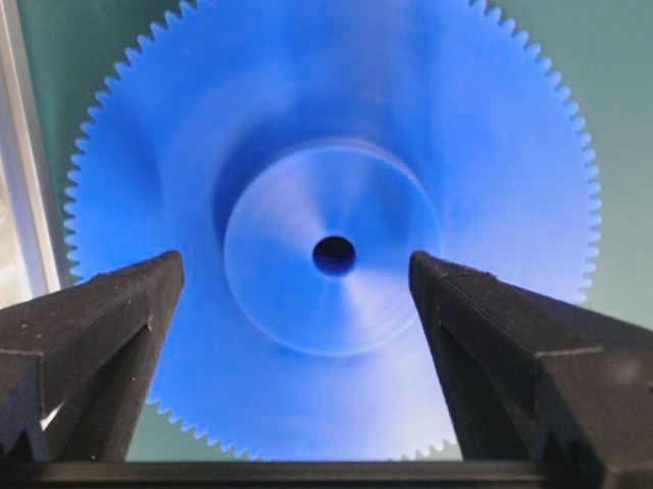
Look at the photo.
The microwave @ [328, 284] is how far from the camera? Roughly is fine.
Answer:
Microwave not visible.
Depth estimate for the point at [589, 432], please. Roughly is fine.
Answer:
~83 mm.
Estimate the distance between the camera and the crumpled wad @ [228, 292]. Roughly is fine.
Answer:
Can't see any crumpled wad.
